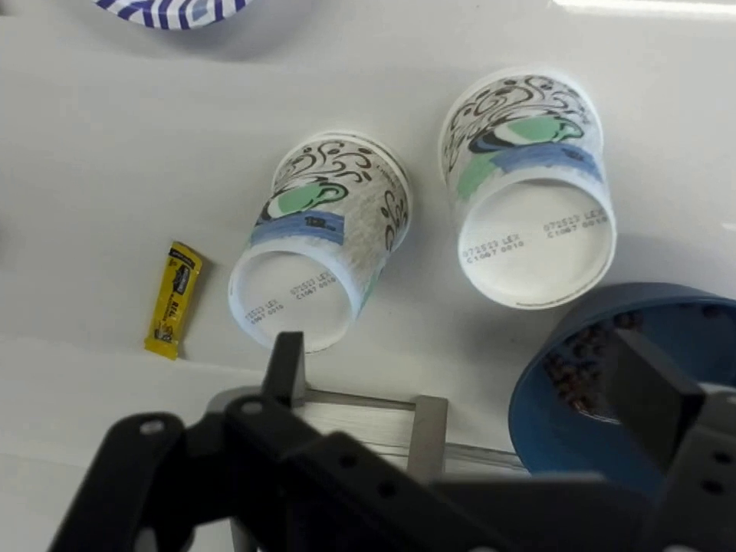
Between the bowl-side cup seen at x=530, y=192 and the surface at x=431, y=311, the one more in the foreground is the bowl-side cup seen at x=530, y=192.
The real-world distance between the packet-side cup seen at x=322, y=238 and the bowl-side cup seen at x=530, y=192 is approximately 0.089m.
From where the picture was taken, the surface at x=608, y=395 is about 0.160m away.
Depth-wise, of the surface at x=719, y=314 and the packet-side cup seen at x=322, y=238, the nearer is the packet-side cup seen at x=322, y=238.
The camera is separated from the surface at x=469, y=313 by 0.397m.
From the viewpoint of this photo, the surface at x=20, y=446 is 0.569m away.
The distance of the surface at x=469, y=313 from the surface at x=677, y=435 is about 0.269m.
